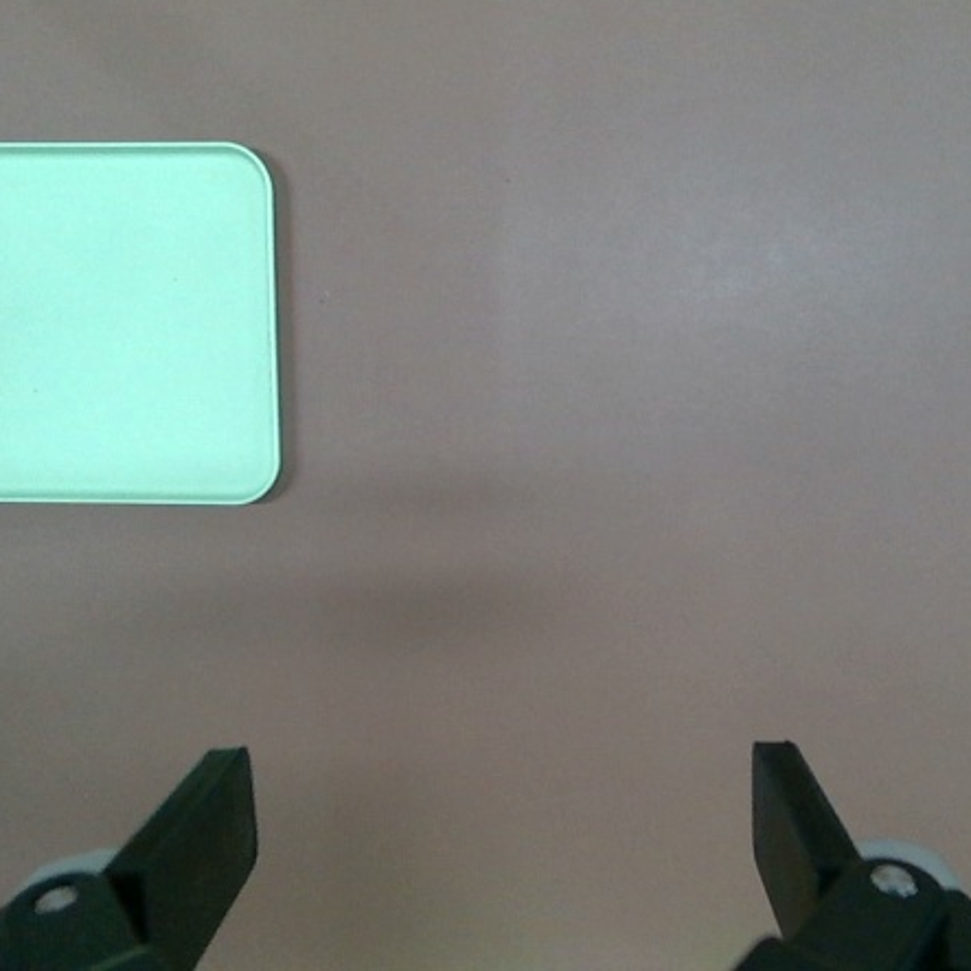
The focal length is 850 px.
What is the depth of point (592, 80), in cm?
60.3
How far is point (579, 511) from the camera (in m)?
0.64
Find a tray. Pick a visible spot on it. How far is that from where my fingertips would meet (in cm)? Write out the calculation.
Where the fingertips would meet: at (504, 757), depth ≈ 16.4 cm
Tray: at (64, 303), depth ≈ 63.2 cm
Ahead = object depth − fingertip depth = 63.2 − 16.4 = 46.8 cm
Right of the fingertips ≈ -36.1 cm
Down from the fingertips ≈ -16.9 cm
Straight-line distance = √(ahead² + right² + down²) = √(46.8² + (-36.1)² + (-16.9)²) = 61.5 cm
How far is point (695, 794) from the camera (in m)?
0.66
